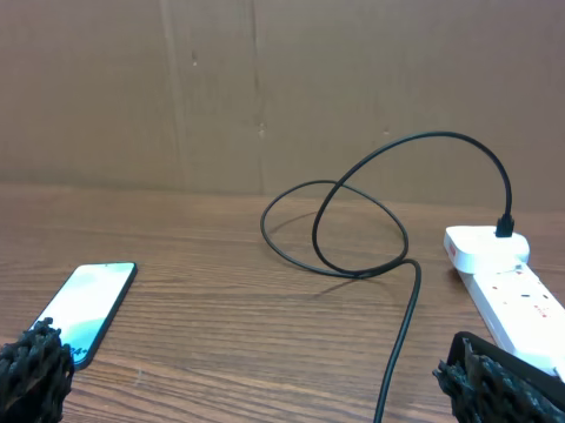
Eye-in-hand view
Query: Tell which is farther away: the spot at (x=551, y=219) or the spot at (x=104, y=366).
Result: spot at (x=551, y=219)
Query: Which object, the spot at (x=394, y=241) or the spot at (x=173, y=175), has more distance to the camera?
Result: spot at (x=173, y=175)
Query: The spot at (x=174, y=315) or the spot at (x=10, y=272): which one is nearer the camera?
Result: spot at (x=174, y=315)
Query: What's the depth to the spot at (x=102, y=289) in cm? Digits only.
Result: 40.9
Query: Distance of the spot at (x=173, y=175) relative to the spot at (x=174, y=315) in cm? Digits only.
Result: 35.7
